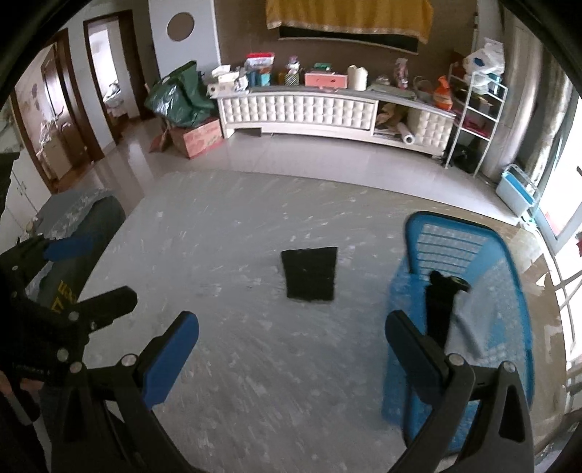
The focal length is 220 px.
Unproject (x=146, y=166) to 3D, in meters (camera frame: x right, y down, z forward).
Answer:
(-1.176, -0.663, 1.414)

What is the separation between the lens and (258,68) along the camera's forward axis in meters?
1.10

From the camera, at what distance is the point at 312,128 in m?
1.34

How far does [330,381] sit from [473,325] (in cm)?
17.1

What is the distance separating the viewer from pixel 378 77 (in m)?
1.05

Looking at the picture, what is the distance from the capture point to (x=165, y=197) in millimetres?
457

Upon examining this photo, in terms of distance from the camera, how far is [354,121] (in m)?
1.25

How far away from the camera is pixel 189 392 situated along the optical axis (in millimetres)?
217

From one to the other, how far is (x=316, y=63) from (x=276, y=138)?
61.3 cm

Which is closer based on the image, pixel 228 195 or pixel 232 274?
pixel 232 274

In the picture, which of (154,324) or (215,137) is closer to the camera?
(154,324)

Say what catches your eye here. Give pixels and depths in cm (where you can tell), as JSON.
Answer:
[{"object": "long white tufted cabinet", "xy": [302, 109], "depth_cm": 125.0}, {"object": "green plastic bag", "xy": [182, 96], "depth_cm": 109.4}, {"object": "white wire shelf rack", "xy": [477, 106]}, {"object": "pale patterned cover", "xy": [78, 215]}, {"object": "blue slatted plastic basket", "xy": [469, 247], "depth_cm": 22.9}]

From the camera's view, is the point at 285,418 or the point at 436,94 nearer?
the point at 285,418

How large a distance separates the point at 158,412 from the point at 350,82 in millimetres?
1576

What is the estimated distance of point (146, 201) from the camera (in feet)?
1.49

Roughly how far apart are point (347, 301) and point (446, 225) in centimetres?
16.3

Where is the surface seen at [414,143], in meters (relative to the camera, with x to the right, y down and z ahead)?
(0.852, -0.734, 1.259)

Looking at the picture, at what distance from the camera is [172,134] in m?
1.33
